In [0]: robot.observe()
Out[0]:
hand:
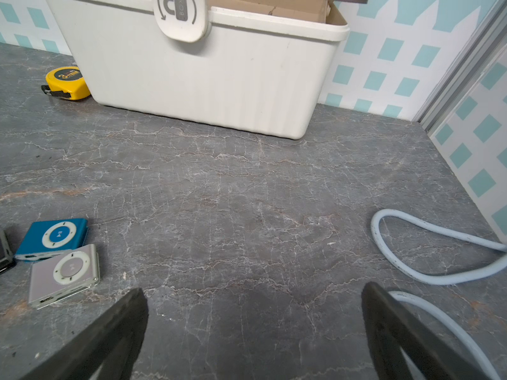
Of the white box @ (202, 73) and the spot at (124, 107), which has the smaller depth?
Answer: Of the white box @ (202, 73) and the spot at (124, 107), the one in front from the camera's view is the white box @ (202, 73).
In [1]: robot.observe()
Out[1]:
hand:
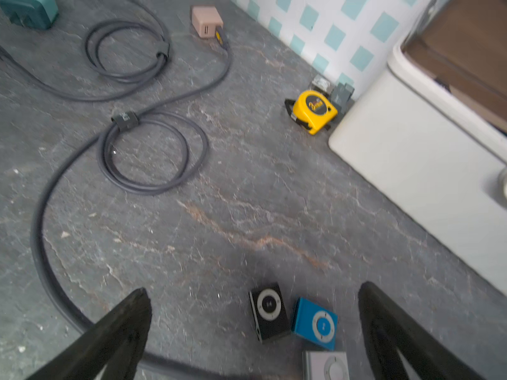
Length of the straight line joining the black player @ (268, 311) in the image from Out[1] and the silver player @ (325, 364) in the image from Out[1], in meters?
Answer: Between the black player @ (268, 311) in the image from Out[1] and the silver player @ (325, 364) in the image from Out[1], the distance is 0.064 m.
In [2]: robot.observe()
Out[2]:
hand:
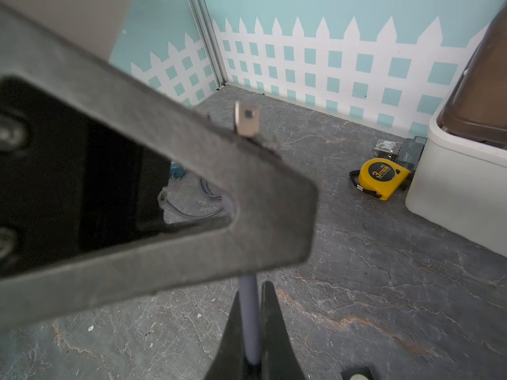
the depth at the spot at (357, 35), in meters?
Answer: In camera coordinates, the spot at (357, 35) has a depth of 0.373 m.
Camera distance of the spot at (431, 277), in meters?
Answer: The spot at (431, 277) appears at a camera distance of 0.251 m.
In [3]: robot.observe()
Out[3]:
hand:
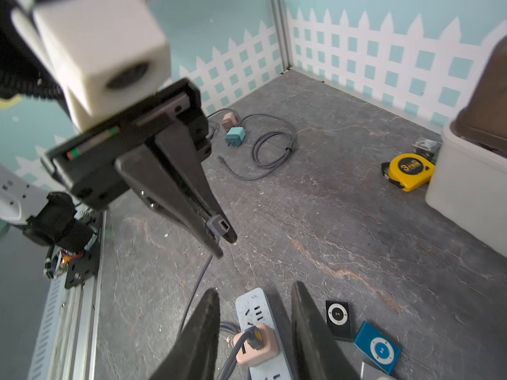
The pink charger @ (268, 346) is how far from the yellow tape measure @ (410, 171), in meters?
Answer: In the real scene, the yellow tape measure @ (410, 171) and the pink charger @ (268, 346) are separated by 0.320 m, point to point.
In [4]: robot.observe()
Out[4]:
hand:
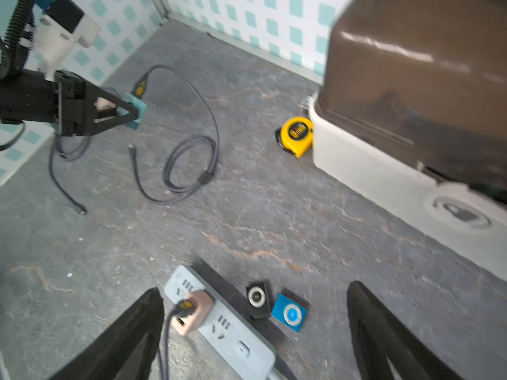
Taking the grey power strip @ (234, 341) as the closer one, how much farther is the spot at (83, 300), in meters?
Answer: The depth of the spot at (83, 300) exceeds that of the grey power strip @ (234, 341) by 0.089 m.
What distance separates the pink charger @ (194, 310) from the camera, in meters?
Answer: The pink charger @ (194, 310) has a depth from the camera of 0.252 m.
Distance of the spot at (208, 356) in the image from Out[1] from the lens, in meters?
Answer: Looking through the camera, the spot at (208, 356) in the image from Out[1] is about 0.178 m away.
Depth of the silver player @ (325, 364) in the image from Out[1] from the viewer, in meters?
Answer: From the lens, the silver player @ (325, 364) in the image from Out[1] is about 0.189 m away.
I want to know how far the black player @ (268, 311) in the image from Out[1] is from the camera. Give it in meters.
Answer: Measured from the camera, the black player @ (268, 311) in the image from Out[1] is 0.193 m away.
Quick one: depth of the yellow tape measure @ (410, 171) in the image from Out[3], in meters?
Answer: Seen from the camera, the yellow tape measure @ (410, 171) in the image from Out[3] lies at a depth of 0.344 m.
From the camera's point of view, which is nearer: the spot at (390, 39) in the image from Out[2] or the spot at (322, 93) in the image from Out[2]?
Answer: Comparing the spot at (390, 39) in the image from Out[2] with the spot at (322, 93) in the image from Out[2], the nearer to the camera is the spot at (390, 39) in the image from Out[2].
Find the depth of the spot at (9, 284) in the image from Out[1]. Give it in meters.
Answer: The spot at (9, 284) in the image from Out[1] has a depth from the camera of 0.163 m.
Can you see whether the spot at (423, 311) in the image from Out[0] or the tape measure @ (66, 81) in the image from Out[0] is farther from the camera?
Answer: Of the pair the spot at (423, 311) in the image from Out[0] and the tape measure @ (66, 81) in the image from Out[0], the one farther out is the tape measure @ (66, 81) in the image from Out[0].
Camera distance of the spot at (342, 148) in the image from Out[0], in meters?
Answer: In camera coordinates, the spot at (342, 148) in the image from Out[0] has a depth of 0.316 m.
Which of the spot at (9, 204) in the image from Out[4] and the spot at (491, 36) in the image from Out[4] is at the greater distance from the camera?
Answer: Checking the spot at (9, 204) in the image from Out[4] against the spot at (491, 36) in the image from Out[4], the farther from the camera turns out to be the spot at (9, 204) in the image from Out[4].
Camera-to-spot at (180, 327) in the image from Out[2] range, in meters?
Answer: The estimated depth of the spot at (180, 327) in the image from Out[2] from the camera is 0.282 m.
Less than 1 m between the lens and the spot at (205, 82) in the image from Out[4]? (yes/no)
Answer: yes
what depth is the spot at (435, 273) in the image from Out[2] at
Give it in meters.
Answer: The camera is separated from the spot at (435, 273) in the image from Out[2] by 0.252 m.
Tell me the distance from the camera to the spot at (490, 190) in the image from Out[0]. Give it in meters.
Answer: The camera is separated from the spot at (490, 190) in the image from Out[0] by 0.311 m.
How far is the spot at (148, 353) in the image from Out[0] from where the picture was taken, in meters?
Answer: The camera is separated from the spot at (148, 353) in the image from Out[0] by 0.143 m.
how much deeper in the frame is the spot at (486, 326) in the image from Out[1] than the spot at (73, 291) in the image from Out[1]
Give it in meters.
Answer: Along the depth axis, the spot at (486, 326) in the image from Out[1] lies beyond the spot at (73, 291) in the image from Out[1] by 0.090 m.
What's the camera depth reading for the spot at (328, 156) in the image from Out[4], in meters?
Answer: From the lens, the spot at (328, 156) in the image from Out[4] is about 0.288 m away.
